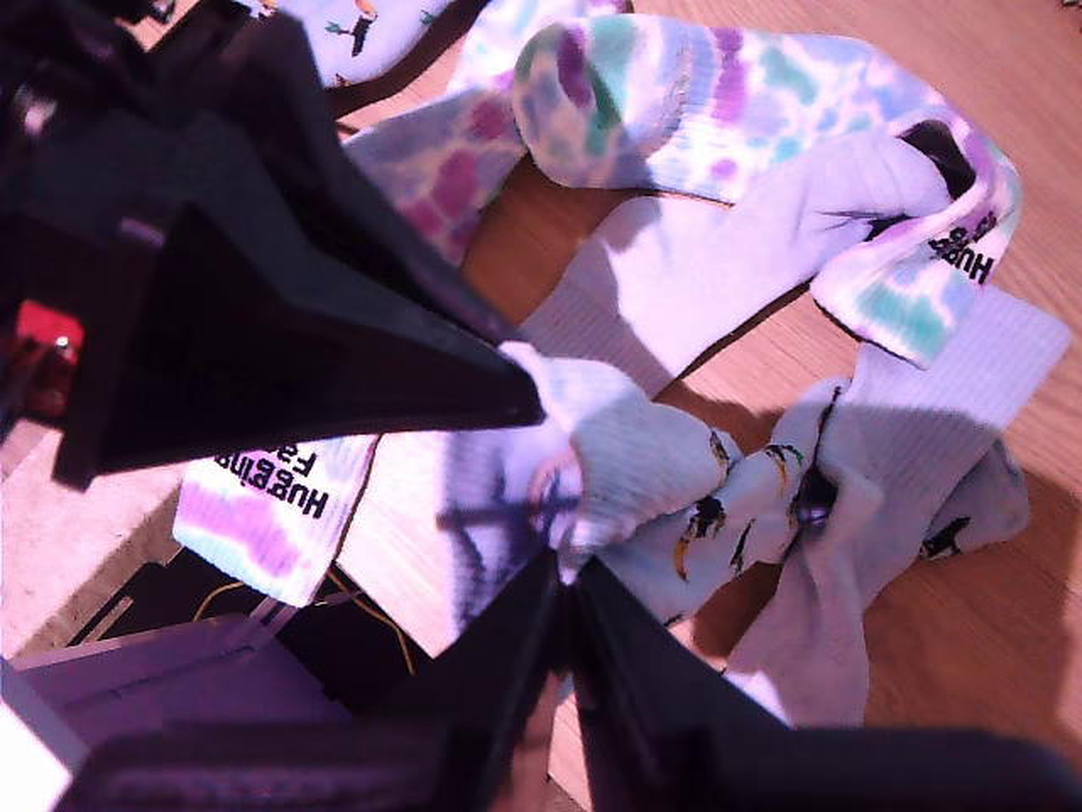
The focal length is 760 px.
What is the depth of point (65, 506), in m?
1.105
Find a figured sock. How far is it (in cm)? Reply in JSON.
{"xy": [907, 430], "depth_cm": 32.6}
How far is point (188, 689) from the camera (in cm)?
70.0
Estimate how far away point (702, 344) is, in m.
0.316
